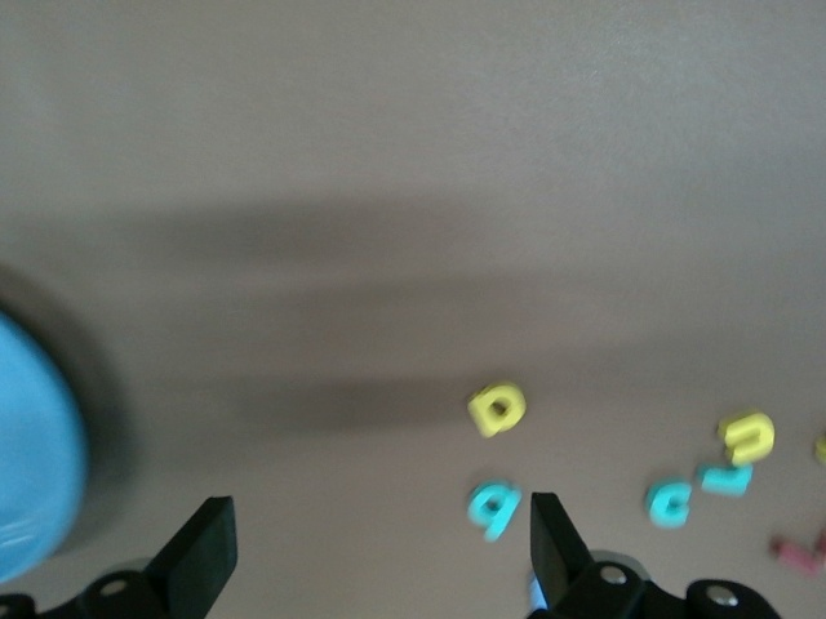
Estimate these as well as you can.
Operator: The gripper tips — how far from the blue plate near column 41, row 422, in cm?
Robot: 22.6 cm
